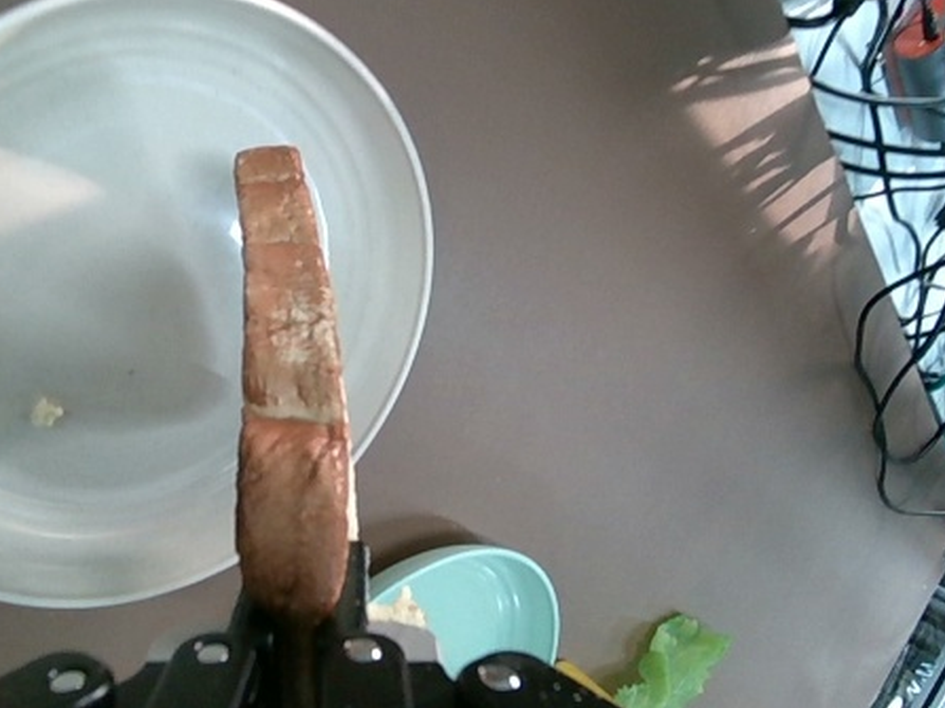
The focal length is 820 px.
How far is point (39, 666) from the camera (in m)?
0.11
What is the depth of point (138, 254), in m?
0.26
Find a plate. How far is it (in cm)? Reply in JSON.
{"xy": [20, 286], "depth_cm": 24.3}
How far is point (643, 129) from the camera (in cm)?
40.5
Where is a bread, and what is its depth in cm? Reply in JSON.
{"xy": [297, 487], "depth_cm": 13.0}
